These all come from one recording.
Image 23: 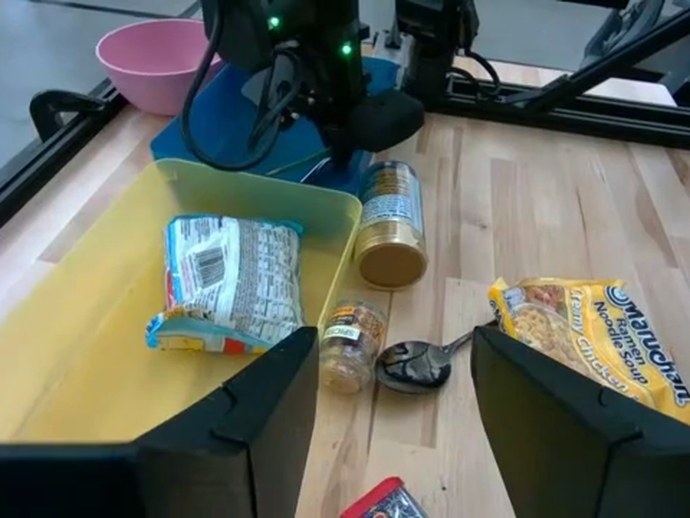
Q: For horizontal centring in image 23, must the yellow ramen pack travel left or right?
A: left
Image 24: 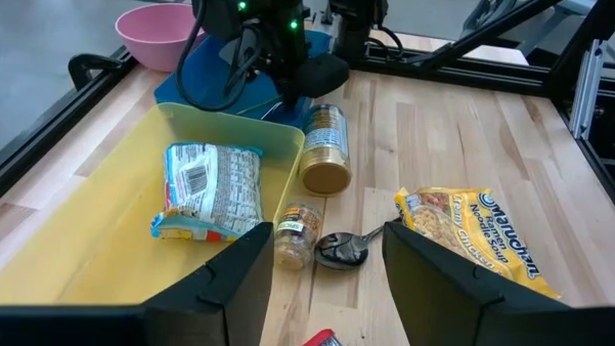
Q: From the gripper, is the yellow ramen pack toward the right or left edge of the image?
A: right
